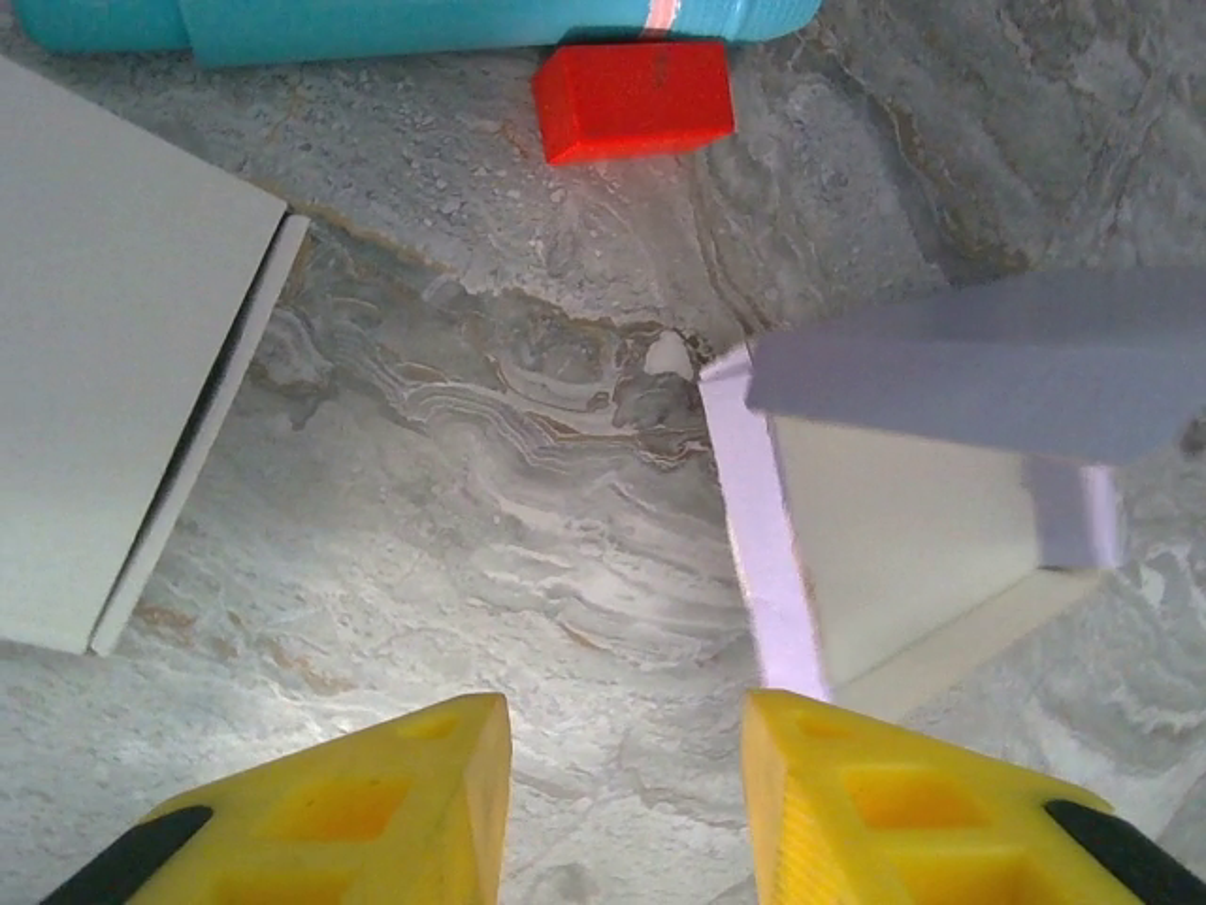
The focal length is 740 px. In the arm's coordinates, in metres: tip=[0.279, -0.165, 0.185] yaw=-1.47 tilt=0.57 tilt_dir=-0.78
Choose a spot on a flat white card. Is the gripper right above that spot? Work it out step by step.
Flat white card: pixel (112, 357)
Going straight down, the gripper lands at: (395, 515)
Error right in the image: about -0.073 m
Error up in the image: about 0.051 m
Image right, in the arm's axes = (cos(yaw), sin(yaw)) = (cos(-1.47), sin(-1.47)) = (0.101, -0.995)
Image up, in the arm's axes = (-sin(yaw), cos(yaw)) = (0.995, 0.101)
Move = error right * image right + error up * image up = -0.073 * (0.101, -0.995) + 0.051 * (0.995, 0.101) = (0.043, 0.078) m
Goal = tip + move = (0.279, -0.165) + (0.043, 0.078) = (0.322, -0.087) m
Length of the move = sqrt(0.043^2 + 0.078^2) = 0.089 m
Lined up (within 0.02 m)? 0.089 >= 0.02, so no
